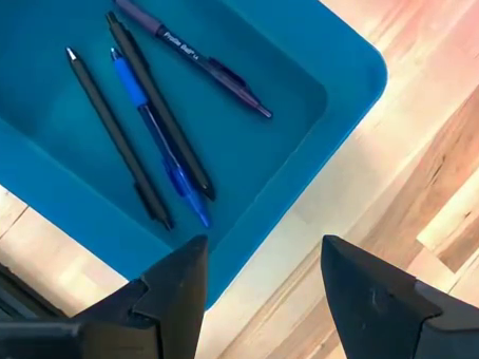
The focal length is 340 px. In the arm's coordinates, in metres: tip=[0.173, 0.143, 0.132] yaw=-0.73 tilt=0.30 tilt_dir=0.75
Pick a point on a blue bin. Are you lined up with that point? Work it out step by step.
Blue bin: pixel (348, 79)
Spot straight below the gripper: (249, 209)
Offset right in the picture ≈ 0.066 m
Offset up in the picture ≈ 0.088 m
Picture right, in the arm's axes = (cos(yaw), sin(yaw)) = (cos(-0.73), sin(-0.73)) = (0.745, -0.667)
Picture up, in the arm's axes = (-sin(yaw), cos(yaw)) = (0.667, 0.745)
Move = offset right × picture right + offset up × picture up = 0.066 × (0.745, -0.667) + 0.088 × (0.667, 0.745) = (0.108, 0.022) m
Goal = tip + move = (0.173, 0.143) + (0.108, 0.022) = (0.281, 0.165) m
Length of the move = √(0.108² + 0.022²) = 0.110 m
Lined up (within 0.02 m)? 0.110 ≥ 0.02, so no
